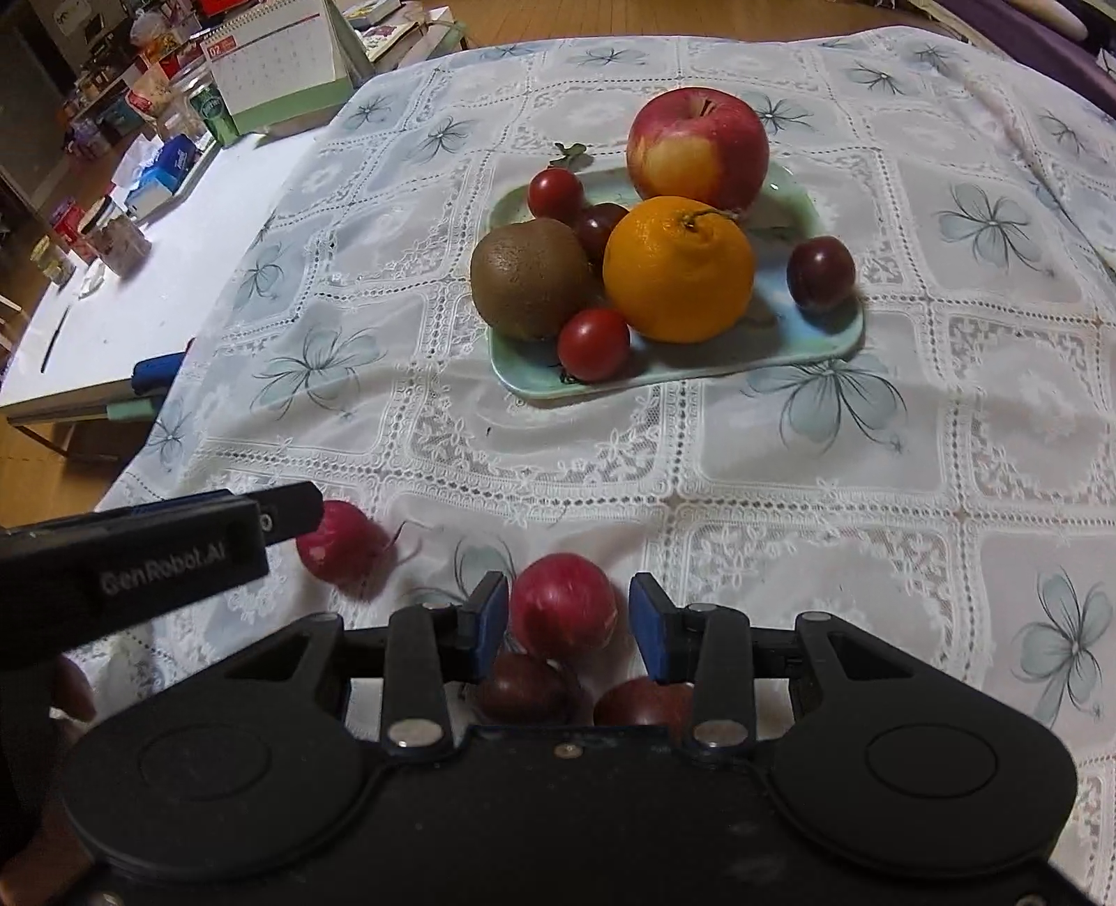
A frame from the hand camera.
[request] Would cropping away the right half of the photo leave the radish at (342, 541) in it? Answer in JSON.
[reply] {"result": "yes"}
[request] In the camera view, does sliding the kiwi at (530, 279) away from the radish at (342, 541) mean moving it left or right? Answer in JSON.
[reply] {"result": "right"}
